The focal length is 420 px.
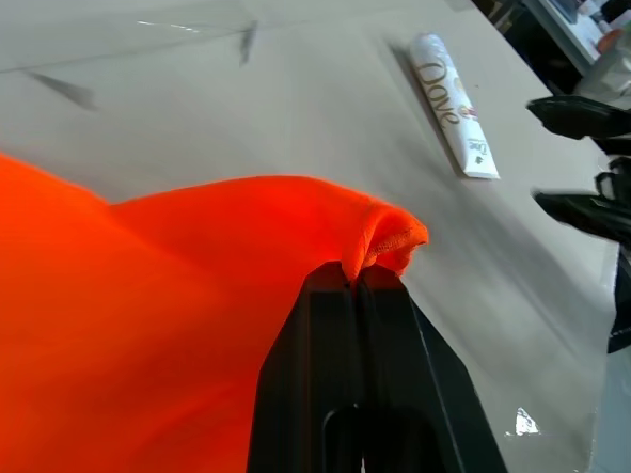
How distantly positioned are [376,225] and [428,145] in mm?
289

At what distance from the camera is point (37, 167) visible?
0.570ft

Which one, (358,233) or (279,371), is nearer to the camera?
(279,371)

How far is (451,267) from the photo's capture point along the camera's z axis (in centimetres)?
29.2

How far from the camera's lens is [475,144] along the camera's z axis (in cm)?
37.3

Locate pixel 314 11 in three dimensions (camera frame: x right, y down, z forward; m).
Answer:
(-0.001, -0.195, 0.366)

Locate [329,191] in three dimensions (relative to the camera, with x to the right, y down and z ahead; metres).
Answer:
(0.003, -0.011, 0.107)

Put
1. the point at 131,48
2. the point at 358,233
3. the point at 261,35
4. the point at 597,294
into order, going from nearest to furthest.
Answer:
the point at 358,233, the point at 131,48, the point at 261,35, the point at 597,294

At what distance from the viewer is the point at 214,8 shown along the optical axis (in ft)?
0.957

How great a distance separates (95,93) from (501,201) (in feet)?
1.077

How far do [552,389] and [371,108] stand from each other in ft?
0.802

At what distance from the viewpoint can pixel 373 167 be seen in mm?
301

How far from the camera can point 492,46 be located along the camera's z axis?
1.950 ft

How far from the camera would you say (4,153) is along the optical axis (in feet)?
0.555

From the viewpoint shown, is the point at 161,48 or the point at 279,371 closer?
the point at 279,371

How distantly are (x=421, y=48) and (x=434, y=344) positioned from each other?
0.396 m

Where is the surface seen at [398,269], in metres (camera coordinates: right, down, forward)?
(0.019, 0.008, 0.097)

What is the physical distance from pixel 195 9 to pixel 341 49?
12.8 cm

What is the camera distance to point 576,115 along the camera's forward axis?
0.963ft

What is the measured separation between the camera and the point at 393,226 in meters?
0.095

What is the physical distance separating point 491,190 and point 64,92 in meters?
0.335

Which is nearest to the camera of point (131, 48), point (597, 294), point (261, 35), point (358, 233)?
point (358, 233)
